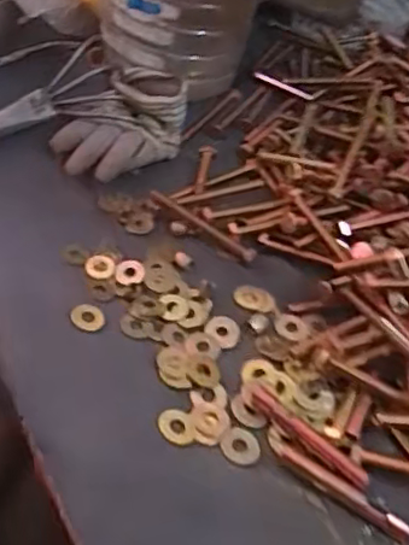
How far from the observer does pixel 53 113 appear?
63.2cm

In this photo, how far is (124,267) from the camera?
573mm

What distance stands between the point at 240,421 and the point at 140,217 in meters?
0.203

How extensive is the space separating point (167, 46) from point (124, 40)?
4.9 cm

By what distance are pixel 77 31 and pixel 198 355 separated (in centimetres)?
42.3

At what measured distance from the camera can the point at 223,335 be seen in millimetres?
545

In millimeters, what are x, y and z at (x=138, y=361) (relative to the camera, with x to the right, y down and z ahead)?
(-49, 61, 517)

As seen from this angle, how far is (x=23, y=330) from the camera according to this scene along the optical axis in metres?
0.519

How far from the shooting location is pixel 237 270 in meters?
0.590

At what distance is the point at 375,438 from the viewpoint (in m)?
0.508

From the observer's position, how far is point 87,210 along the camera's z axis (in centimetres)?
61.4

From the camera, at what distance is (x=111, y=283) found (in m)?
0.559

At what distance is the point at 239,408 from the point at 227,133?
31.9cm

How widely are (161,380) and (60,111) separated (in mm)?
276

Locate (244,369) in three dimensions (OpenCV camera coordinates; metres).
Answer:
(0.026, 0.065, 0.525)

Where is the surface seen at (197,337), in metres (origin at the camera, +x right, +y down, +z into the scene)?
(-0.007, 0.045, 0.539)

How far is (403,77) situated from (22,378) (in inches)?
19.53

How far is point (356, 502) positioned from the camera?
1.550ft
